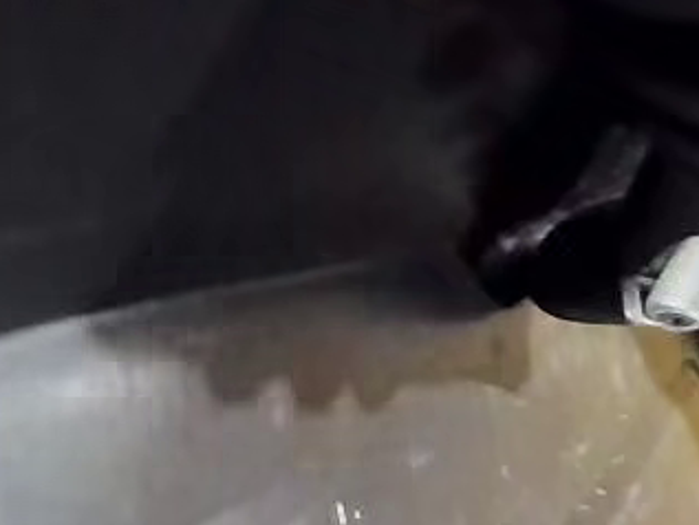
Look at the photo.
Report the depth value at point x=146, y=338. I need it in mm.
81
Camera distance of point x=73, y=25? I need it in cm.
7
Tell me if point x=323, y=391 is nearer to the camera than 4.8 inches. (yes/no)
Yes
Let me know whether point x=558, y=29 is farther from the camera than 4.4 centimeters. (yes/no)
Yes
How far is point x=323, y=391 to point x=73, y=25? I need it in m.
0.05
